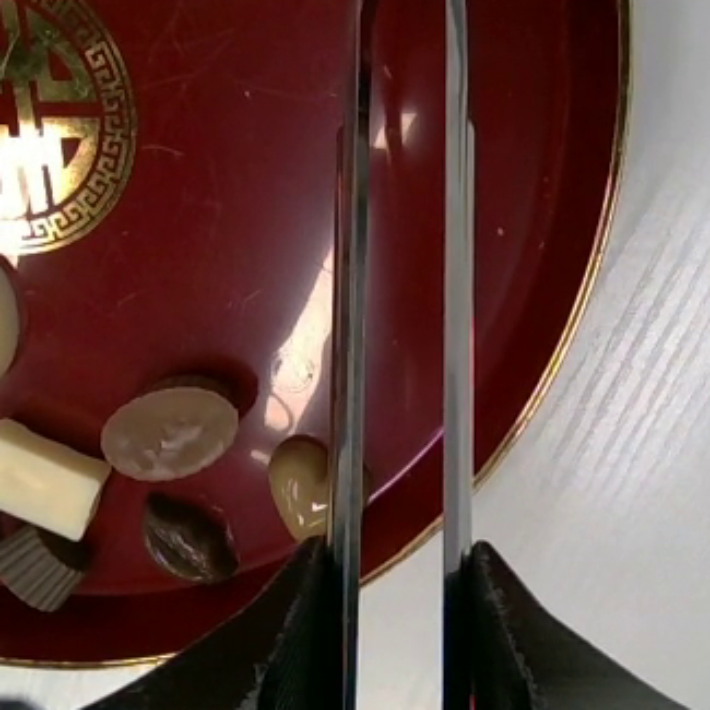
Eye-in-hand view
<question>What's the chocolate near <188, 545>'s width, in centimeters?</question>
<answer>3 cm</answer>
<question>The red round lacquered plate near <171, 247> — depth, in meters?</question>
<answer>0.22 m</answer>
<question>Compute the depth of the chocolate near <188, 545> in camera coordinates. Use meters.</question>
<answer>0.24 m</answer>
